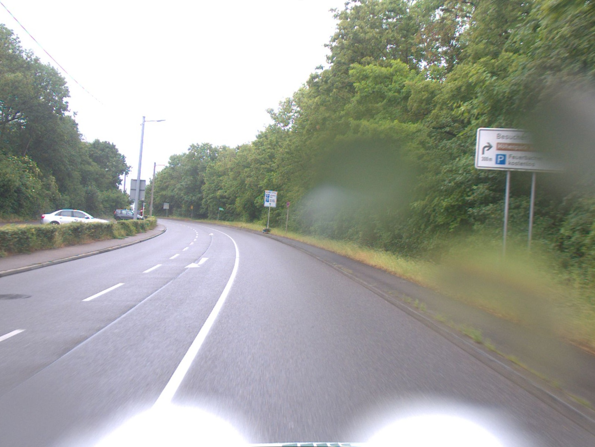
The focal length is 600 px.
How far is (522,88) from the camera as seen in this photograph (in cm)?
1763

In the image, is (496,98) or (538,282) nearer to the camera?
(538,282)

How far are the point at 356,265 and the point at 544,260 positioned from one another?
6887mm

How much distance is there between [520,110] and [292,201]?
137ft

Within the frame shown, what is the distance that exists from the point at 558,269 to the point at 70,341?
10.1 meters

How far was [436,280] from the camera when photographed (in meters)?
13.7

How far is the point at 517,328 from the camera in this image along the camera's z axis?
8340 mm

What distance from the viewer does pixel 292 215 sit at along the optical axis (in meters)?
59.9

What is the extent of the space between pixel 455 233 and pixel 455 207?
2.56 m

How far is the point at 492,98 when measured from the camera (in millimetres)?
17563

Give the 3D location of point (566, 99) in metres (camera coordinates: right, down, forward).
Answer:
(5.51, -2.41, 12.27)

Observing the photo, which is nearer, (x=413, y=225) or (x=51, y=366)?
(x=51, y=366)

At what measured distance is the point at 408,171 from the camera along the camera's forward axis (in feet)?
76.9

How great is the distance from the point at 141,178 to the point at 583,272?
41404 mm

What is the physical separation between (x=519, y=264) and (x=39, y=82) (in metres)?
64.3

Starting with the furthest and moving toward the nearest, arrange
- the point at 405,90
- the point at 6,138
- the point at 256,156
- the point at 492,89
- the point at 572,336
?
the point at 256,156
the point at 6,138
the point at 405,90
the point at 492,89
the point at 572,336

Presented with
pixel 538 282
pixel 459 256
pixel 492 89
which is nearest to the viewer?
pixel 538 282

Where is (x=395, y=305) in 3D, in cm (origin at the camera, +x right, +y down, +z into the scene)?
(182, 144, 1111)

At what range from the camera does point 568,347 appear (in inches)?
281

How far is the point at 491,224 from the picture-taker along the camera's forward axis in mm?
17765

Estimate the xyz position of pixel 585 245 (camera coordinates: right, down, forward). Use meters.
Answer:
(6.33, 0.46, 13.20)

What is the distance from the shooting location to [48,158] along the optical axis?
76.0 m

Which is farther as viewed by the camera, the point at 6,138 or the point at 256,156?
the point at 256,156
